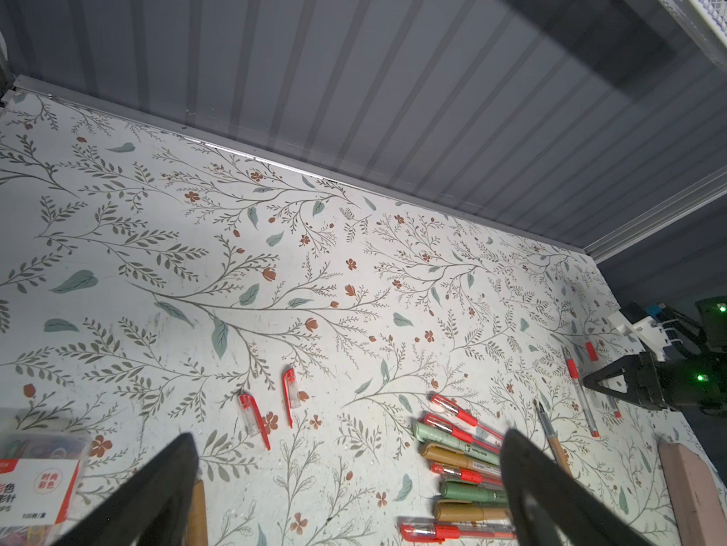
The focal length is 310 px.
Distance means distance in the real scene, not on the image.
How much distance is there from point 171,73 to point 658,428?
3.076 ft

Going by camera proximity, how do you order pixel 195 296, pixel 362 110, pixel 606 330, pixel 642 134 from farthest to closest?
pixel 606 330
pixel 642 134
pixel 362 110
pixel 195 296

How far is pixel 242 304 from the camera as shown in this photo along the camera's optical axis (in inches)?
12.65

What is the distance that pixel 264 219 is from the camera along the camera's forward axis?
0.386 meters

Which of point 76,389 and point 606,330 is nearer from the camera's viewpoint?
point 76,389

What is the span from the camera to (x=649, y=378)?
1.487 feet

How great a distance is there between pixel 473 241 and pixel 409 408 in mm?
349

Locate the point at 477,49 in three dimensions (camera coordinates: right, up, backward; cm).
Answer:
(14.7, 27.3, -40.8)

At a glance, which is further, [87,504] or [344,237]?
[344,237]

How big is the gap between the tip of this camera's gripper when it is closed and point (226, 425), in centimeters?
21.7

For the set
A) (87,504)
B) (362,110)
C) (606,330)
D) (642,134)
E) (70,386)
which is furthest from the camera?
(606,330)

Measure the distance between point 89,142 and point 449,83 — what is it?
456 millimetres

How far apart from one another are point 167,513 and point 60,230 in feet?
1.036

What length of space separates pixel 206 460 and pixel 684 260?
3.230 ft

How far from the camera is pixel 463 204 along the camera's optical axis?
25.83 inches

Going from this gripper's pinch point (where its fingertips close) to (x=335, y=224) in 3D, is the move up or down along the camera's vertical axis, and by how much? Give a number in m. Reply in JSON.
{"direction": "up", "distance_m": 0.117}

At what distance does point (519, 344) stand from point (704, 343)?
0.746 feet

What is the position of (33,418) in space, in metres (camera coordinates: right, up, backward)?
(-0.239, -0.098, -0.206)

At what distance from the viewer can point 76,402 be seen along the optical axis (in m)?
0.221

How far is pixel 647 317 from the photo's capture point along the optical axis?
495 millimetres

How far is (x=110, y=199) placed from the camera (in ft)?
1.003

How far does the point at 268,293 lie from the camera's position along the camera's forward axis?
1.122 ft

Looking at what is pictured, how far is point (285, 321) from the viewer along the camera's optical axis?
335mm

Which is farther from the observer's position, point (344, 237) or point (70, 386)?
point (344, 237)

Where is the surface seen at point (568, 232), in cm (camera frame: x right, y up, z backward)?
(51.4, 9.5, -80.3)

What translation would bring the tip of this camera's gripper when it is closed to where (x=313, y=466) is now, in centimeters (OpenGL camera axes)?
(-4.2, -11.7, -18.6)

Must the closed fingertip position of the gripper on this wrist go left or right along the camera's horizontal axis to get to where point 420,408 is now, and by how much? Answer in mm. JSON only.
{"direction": "right", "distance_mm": 72}
